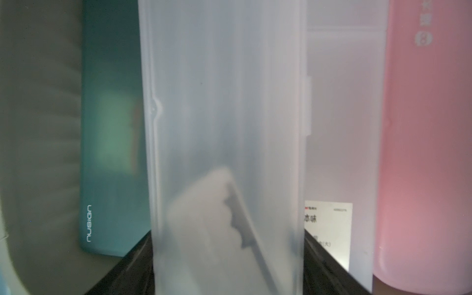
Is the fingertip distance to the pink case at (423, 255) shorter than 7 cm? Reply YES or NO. NO.
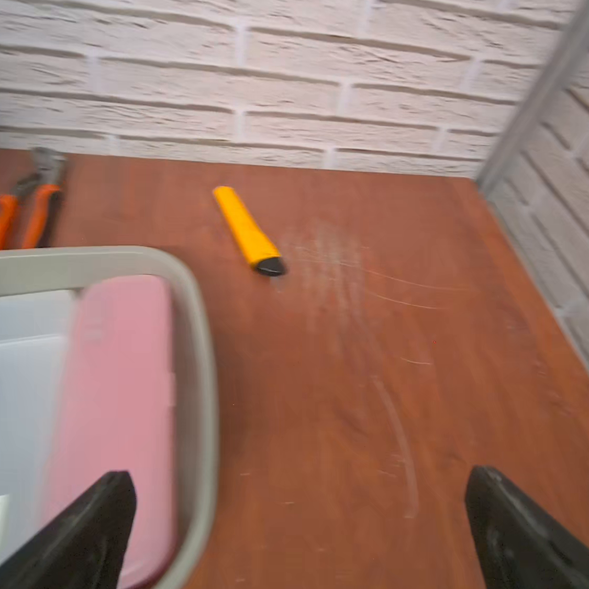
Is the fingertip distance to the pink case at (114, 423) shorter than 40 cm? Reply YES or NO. YES.
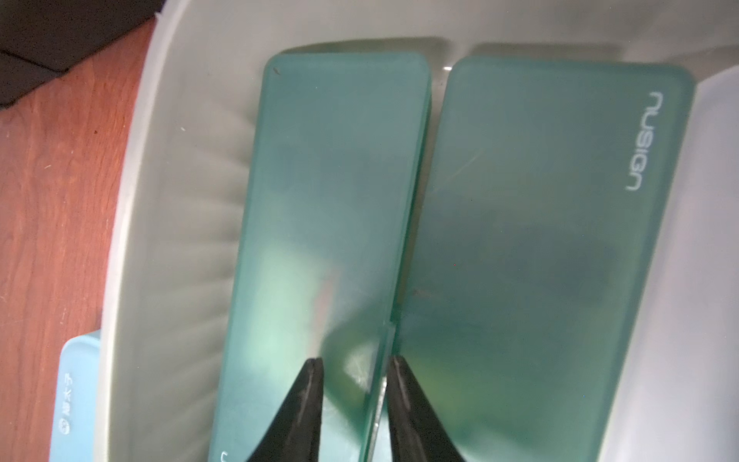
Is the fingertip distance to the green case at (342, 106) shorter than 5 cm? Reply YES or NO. NO.
